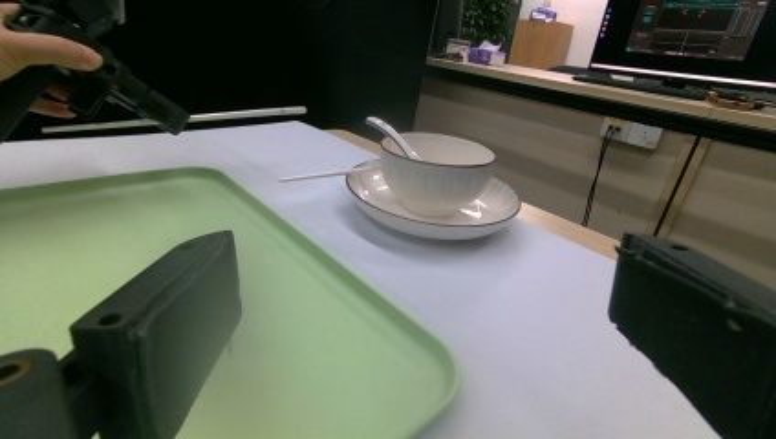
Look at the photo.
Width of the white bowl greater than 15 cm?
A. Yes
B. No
B
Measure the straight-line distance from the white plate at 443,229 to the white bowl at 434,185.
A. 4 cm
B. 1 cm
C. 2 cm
A
